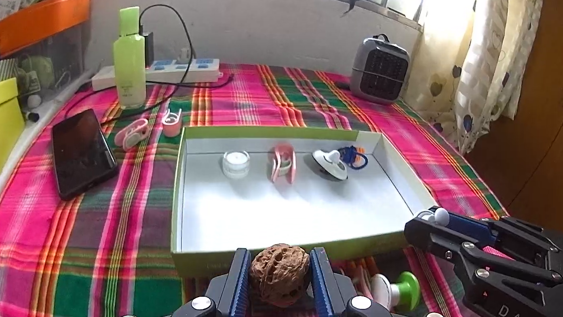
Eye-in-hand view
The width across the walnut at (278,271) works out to three centimetres.
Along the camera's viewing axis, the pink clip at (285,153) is twenty-six centimetres out.
